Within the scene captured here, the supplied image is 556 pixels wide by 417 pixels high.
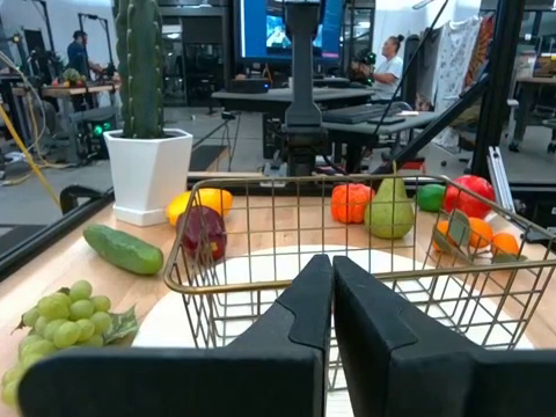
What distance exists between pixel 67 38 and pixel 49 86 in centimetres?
95.3

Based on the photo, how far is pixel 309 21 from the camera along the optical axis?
751 mm

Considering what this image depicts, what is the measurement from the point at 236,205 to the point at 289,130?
176 mm

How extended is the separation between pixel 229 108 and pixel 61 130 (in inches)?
161.17

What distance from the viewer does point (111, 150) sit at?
1.910 feet

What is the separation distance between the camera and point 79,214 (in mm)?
621

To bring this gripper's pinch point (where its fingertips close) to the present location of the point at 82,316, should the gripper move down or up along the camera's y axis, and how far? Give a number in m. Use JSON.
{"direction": "down", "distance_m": 0.072}

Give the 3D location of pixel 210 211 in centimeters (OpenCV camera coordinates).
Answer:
(-8.9, 0.4, 50.1)

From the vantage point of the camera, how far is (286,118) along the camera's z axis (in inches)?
28.66

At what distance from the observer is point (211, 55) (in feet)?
17.940

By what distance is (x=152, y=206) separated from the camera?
0.612m

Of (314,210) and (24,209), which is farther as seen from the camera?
(24,209)

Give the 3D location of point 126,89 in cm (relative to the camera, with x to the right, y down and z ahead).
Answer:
(-22.7, -17.9, 57.4)

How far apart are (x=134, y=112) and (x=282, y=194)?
12.14 inches

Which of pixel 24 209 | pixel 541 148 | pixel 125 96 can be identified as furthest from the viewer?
pixel 541 148

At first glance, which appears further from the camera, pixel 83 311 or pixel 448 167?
pixel 448 167

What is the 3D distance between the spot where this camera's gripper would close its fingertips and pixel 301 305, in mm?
36

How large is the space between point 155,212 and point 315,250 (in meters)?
0.270

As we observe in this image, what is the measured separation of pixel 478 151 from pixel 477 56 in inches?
209.81

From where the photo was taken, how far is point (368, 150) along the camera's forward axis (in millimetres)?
1222

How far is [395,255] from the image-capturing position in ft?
1.675

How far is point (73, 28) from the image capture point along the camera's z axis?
5077 millimetres

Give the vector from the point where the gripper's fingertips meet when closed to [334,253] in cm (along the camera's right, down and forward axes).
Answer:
(6.4, 4.2, 41.3)

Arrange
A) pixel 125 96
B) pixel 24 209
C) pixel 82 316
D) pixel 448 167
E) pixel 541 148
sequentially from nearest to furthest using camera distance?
1. pixel 82 316
2. pixel 125 96
3. pixel 24 209
4. pixel 448 167
5. pixel 541 148

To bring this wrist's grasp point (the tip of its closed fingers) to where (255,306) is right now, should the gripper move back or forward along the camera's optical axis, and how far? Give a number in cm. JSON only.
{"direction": "forward", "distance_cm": 29.0}

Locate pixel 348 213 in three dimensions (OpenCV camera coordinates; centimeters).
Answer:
(11.5, 0.9, 60.8)

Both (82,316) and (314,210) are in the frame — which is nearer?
(82,316)
